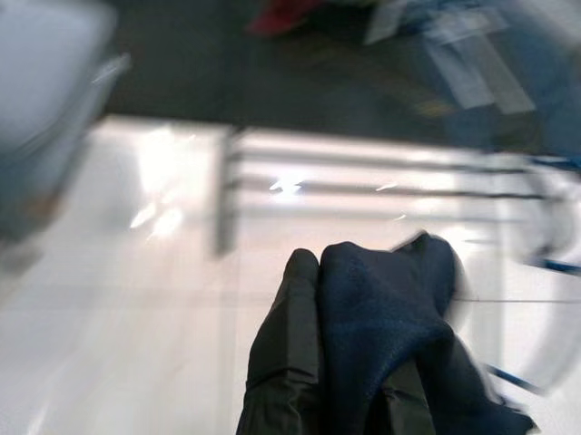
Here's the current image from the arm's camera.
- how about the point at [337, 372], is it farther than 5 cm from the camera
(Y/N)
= Y
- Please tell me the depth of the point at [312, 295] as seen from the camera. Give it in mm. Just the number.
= 78
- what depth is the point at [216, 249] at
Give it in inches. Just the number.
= 37.1
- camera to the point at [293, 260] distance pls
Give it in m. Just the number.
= 0.100
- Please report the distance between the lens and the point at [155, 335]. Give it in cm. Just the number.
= 81.3
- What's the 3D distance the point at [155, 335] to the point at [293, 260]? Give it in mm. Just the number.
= 814
